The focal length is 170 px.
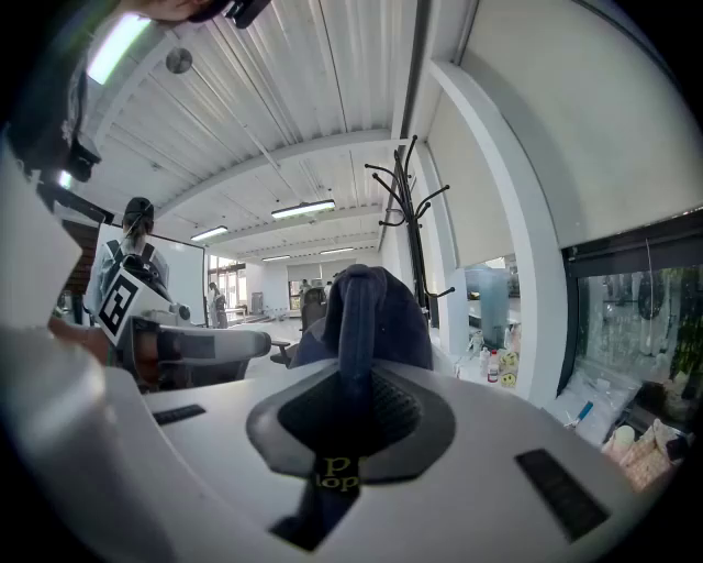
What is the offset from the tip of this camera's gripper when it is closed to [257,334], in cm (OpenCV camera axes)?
(-8.0, -0.1, 3.0)

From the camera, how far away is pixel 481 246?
982mm

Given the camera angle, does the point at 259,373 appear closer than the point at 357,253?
Yes

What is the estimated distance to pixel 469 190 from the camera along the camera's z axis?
0.98 m

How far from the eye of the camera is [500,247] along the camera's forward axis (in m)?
0.80

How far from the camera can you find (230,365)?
0.432 ft

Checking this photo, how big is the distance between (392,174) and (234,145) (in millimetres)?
2234

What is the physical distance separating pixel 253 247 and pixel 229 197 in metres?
1.77

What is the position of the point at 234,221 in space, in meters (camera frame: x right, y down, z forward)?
(-2.878, -1.404, 3.442)

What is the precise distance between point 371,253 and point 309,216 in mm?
1812

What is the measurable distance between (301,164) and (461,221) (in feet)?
7.50

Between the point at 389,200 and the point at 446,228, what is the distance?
2064mm

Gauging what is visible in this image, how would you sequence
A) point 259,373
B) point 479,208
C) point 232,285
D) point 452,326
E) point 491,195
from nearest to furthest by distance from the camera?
1. point 491,195
2. point 479,208
3. point 452,326
4. point 259,373
5. point 232,285

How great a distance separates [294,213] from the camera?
9.463 feet

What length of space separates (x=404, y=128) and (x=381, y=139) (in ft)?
1.04

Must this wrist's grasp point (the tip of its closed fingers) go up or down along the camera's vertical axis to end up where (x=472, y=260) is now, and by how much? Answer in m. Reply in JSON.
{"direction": "up", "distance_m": 0.197}

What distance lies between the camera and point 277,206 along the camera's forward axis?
124.24 inches

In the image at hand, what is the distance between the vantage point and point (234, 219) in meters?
3.34

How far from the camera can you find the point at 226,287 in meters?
3.92

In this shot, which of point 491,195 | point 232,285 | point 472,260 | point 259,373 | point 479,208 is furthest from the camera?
point 232,285

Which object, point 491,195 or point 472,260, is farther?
point 472,260

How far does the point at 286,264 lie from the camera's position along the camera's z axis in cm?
424.6

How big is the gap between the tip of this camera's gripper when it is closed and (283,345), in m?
1.71

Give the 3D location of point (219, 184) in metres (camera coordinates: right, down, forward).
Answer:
(-1.969, -1.404, 1.863)

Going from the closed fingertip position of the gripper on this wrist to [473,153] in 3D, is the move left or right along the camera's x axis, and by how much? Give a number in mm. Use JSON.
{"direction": "right", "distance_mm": 837}

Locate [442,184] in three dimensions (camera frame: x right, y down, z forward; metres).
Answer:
(0.872, -0.918, 1.364)
